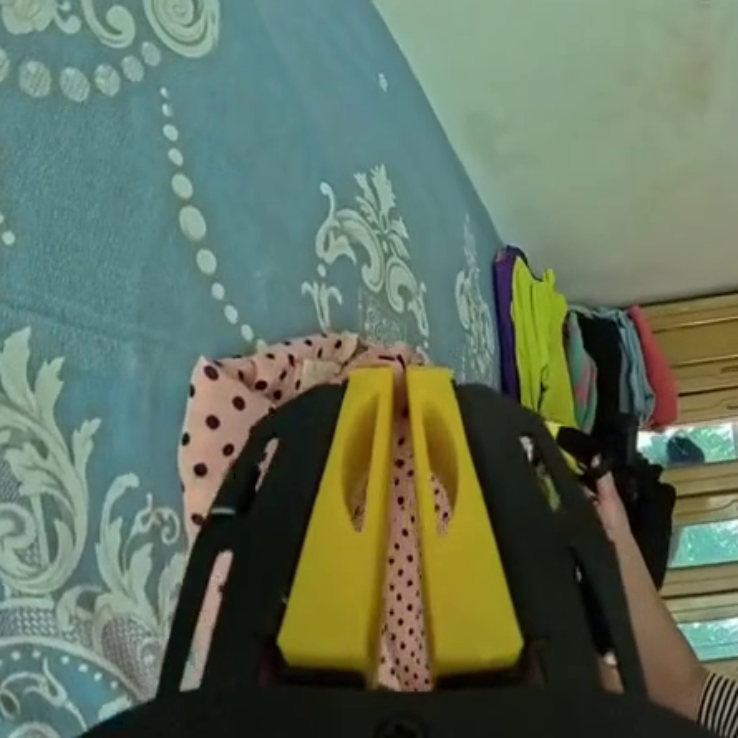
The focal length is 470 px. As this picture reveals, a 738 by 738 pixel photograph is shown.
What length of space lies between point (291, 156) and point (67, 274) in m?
0.24

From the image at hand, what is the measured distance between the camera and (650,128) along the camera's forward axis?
0.82 m

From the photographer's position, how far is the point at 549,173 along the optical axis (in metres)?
1.01

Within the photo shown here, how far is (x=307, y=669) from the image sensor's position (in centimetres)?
6.0

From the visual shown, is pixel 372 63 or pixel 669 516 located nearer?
pixel 372 63

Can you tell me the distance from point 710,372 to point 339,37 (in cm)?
179.2

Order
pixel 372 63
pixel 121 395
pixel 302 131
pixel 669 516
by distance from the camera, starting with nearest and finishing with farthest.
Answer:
pixel 121 395, pixel 302 131, pixel 372 63, pixel 669 516

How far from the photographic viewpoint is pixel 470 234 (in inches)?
36.50

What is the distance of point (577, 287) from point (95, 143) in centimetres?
172.2

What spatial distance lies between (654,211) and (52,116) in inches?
54.71

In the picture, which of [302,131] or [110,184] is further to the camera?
[302,131]

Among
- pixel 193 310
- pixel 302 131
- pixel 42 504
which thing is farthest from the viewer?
pixel 302 131

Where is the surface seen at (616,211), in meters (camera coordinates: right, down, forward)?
(0.686, -0.449, 1.152)

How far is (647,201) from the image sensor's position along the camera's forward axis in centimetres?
108.6

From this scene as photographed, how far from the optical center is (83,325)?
19.9 cm

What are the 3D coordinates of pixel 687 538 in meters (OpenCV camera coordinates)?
(1.245, 0.658, 1.484)

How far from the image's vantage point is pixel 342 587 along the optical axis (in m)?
0.07

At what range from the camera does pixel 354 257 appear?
1.494 ft

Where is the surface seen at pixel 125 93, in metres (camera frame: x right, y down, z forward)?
(-0.143, -0.159, 0.224)

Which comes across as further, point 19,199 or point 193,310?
point 193,310

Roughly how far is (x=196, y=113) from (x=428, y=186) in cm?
48.8

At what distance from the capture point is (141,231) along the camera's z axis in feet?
0.77

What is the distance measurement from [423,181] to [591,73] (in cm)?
41.4
